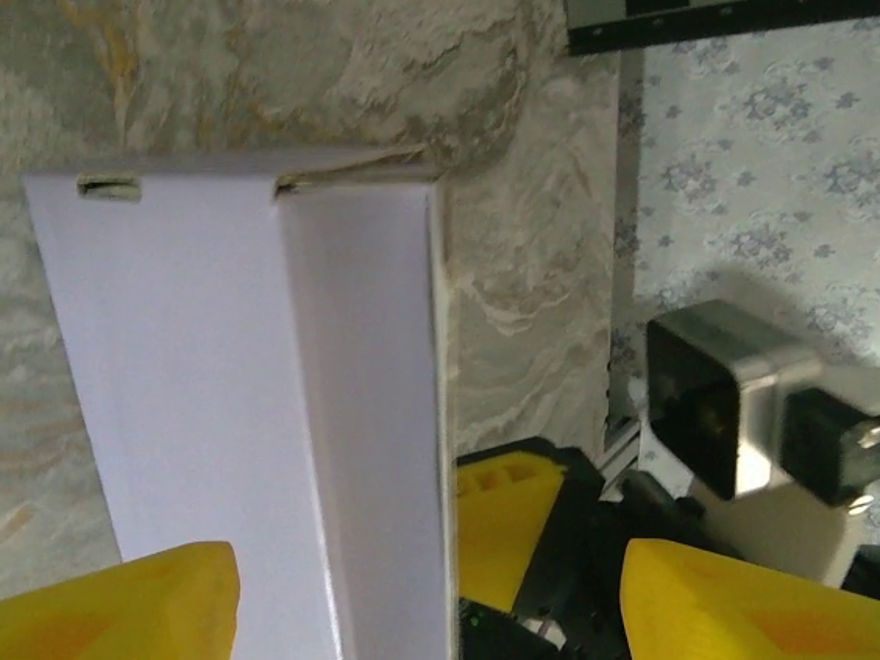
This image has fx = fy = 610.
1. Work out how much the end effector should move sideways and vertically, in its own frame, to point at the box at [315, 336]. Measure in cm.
It's 2.1 centimetres to the left and 2.3 centimetres up in the gripper's frame.
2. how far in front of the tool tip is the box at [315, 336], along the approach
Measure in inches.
Around 1.4 inches forward.
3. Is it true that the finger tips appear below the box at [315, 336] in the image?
Yes.
